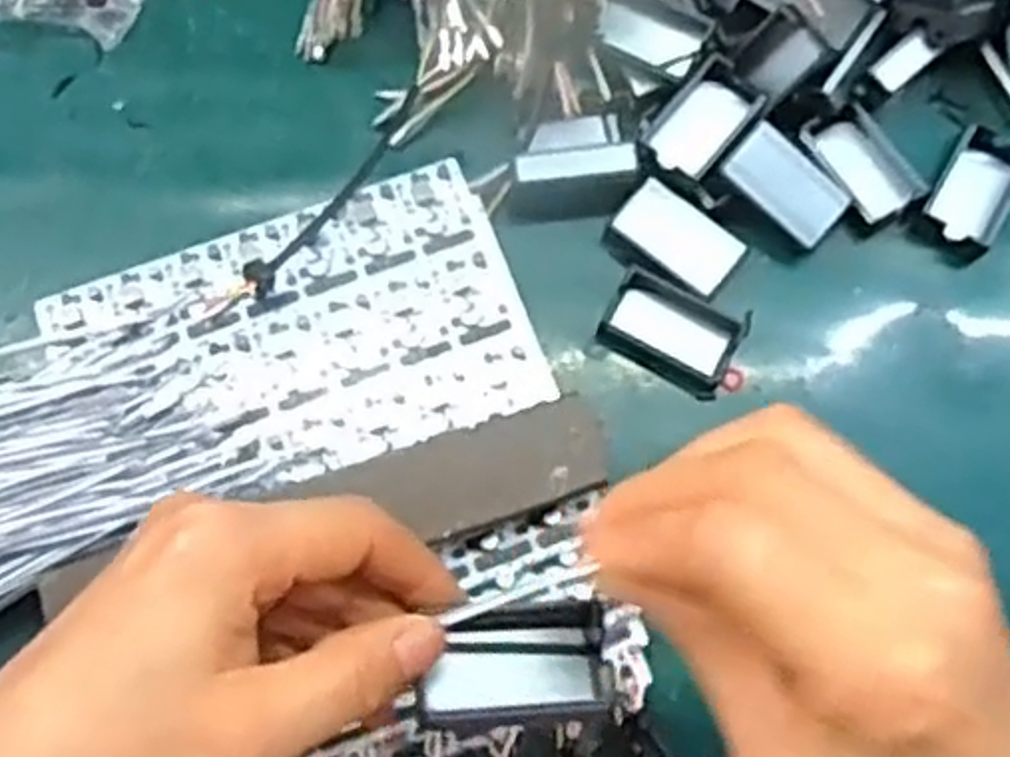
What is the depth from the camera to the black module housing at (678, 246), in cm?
48.8
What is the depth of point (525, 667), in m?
0.311
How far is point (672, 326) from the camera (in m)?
0.476
